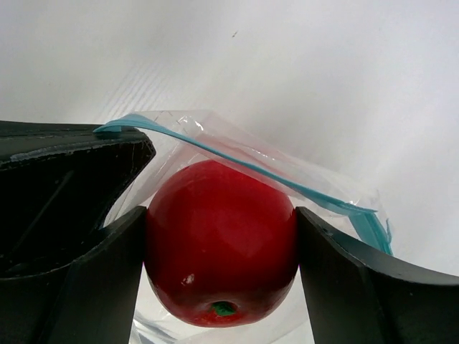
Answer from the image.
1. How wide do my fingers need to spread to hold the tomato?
Around 64 millimeters
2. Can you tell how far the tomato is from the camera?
Around 104 millimeters
